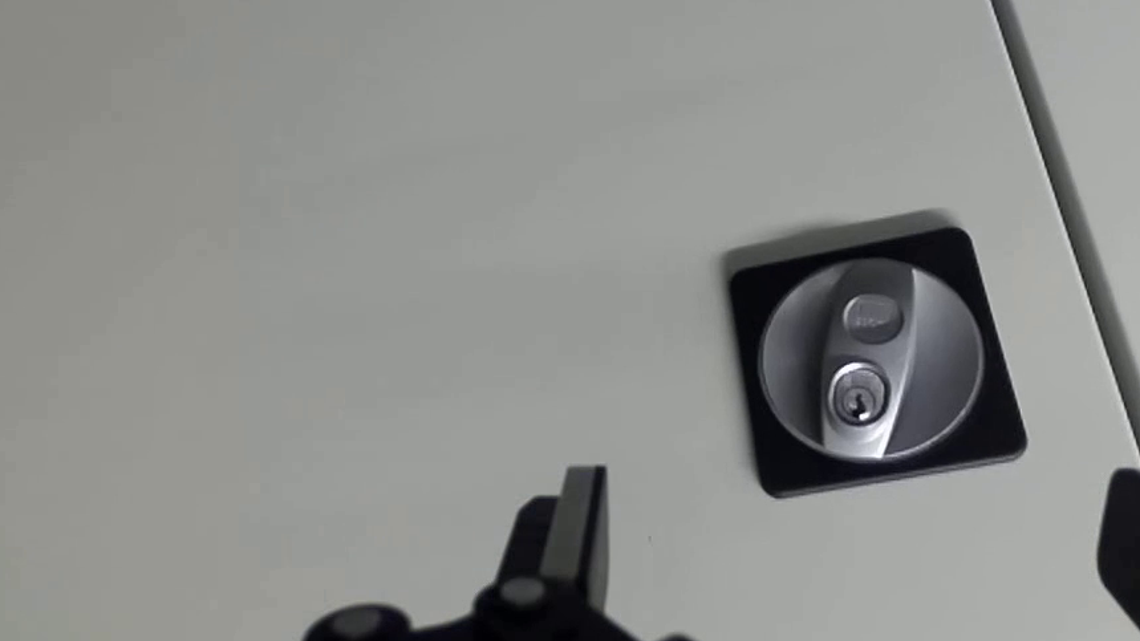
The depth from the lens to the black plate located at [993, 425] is 30 cm.
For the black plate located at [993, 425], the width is 9 cm.
